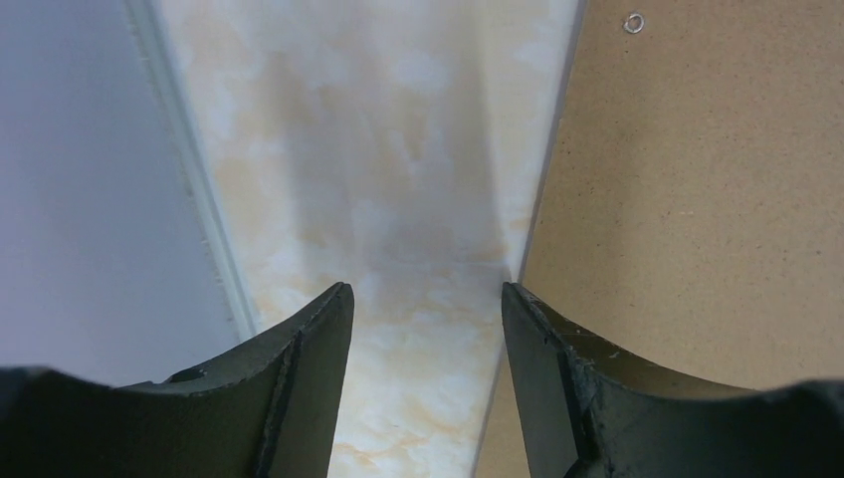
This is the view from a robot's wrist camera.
> How much lateral travel brings the tool tip in line with the brown backing board at <687, 254> in centimeters?
right by 7.9 centimetres
